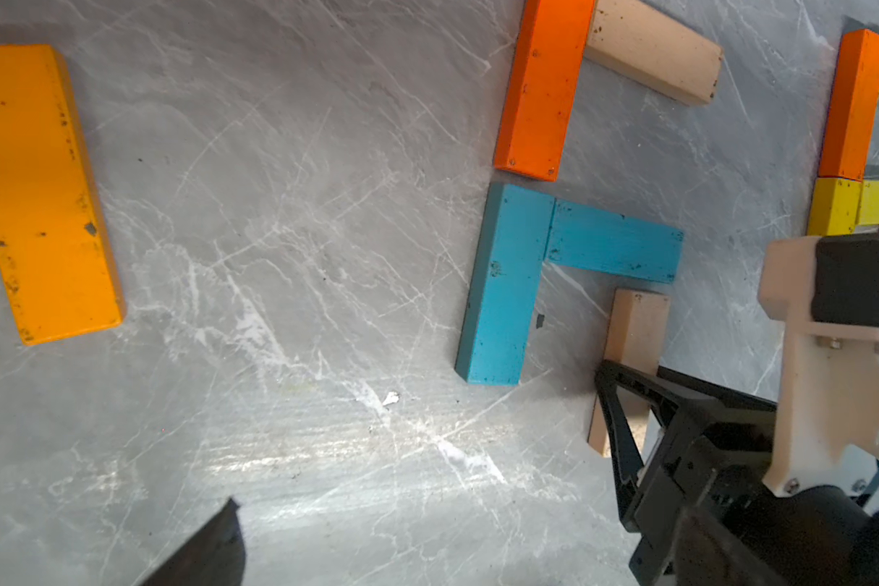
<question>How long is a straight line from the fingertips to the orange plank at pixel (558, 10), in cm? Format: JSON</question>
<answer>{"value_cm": 20.6}</answer>
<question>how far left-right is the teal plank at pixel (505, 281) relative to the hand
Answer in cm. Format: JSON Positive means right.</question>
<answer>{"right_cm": 2.0}</answer>
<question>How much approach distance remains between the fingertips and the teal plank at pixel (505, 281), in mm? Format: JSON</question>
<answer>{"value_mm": 138}</answer>
